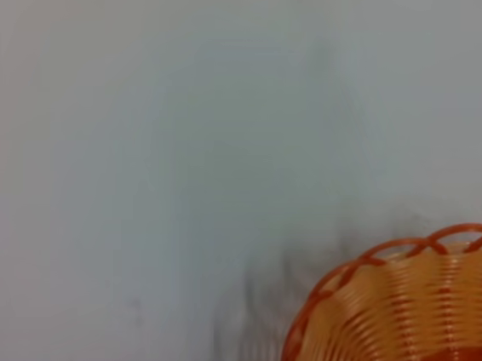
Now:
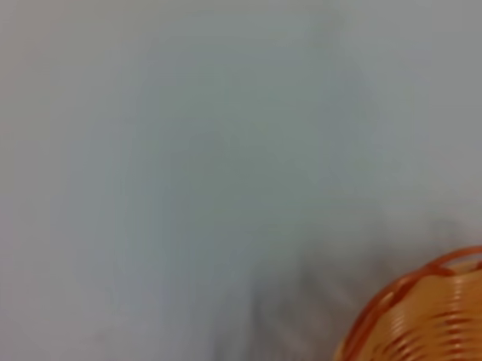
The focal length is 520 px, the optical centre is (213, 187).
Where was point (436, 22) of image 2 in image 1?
[400, 60]
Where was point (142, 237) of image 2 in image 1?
[151, 229]
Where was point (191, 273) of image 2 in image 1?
[190, 259]
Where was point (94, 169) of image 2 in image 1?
[113, 172]
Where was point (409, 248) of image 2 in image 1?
[369, 244]
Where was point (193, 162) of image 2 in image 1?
[195, 168]
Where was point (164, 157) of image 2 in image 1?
[171, 163]
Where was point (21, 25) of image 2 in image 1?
[58, 52]
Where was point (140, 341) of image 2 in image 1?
[146, 313]
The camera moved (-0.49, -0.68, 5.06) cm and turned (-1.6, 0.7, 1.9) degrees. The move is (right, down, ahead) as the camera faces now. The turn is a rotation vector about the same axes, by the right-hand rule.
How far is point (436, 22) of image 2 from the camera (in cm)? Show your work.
In image 1: (400, 60)
Lens distortion: small
Corrected for the turn = (400, 60) rotated by (1.6, -0.7, -1.9) degrees = (390, 39)
Parallax in x = 390 - 436 = -46 px
Pixels from centre = 390 - 213 = 177 px
Depth = (focal length * move right - pixels from centre * move ahead) / parallax = (520 * (-0.49) - 177 * 5.06) / (-46) = (-254.8 - 895.62) / (-46) = -1150.42 / (-46) = 25.0 cm
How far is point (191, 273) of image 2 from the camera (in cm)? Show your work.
In image 1: (190, 259)
Lens distortion: small
Corrected for the turn = (190, 259) rotated by (1.6, -0.7, -1.9) degrees = (186, 245)
Parallax in y = 245 - 273 = -28 px
Pixels from centre = 245 - 187 = 58 px
Depth = (focal length * move down - pixels from centre * move ahead) / parallax = (520 * (-0.68) - 58 * 5.06) / (-28) = (-353.6 - 293.48) / (-28) = -647.08 / (-28) = 23.1 cm
